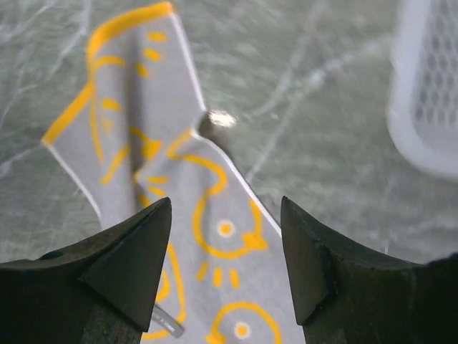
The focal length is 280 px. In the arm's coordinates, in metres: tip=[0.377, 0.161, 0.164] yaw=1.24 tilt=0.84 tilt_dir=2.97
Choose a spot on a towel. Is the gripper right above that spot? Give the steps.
Towel: pixel (126, 140)
Where the gripper would land: (255, 181)
Gap right in the image ≈ -0.138 m
Gap up in the image ≈ 0.045 m
Image right, in the arm's axes = (cos(yaw), sin(yaw)) = (cos(1.24), sin(1.24)) = (0.325, 0.946)
Image up, in the arm's axes = (-sin(yaw), cos(yaw)) = (-0.946, 0.325)
Move = gap right × image right + gap up × image up = -0.138 × (0.325, 0.946) + 0.045 × (-0.946, 0.325) = (-0.087, -0.116) m
Goal = tip + move = (0.377, 0.161) + (-0.087, -0.116) = (0.290, 0.045) m
Distance to move = √((-0.087)² + (-0.116)²) = 0.145 m
Lined up (within 0.02 m)? 0.145 ≥ 0.02, so no
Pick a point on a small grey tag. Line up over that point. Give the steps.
Small grey tag: pixel (159, 317)
Where the gripper would land: (255, 181)
Gap right in the image ≈ -0.111 m
Gap up in the image ≈ -0.160 m
Image right, in the arm's axes = (cos(yaw), sin(yaw)) = (cos(1.24), sin(1.24)) = (0.325, 0.946)
Image up, in the arm's axes = (-sin(yaw), cos(yaw)) = (-0.946, 0.325)
Move = gap right × image right + gap up × image up = -0.111 × (0.325, 0.946) + (-0.160) × (-0.946, 0.325) = (0.115, -0.157) m
Goal = tip + move = (0.377, 0.161) + (0.115, -0.157) = (0.492, 0.004) m
Distance to move = √(0.115² + (-0.157)²) = 0.195 m
Already lined up (within 0.02 m)? 0.195 ≥ 0.02, so no
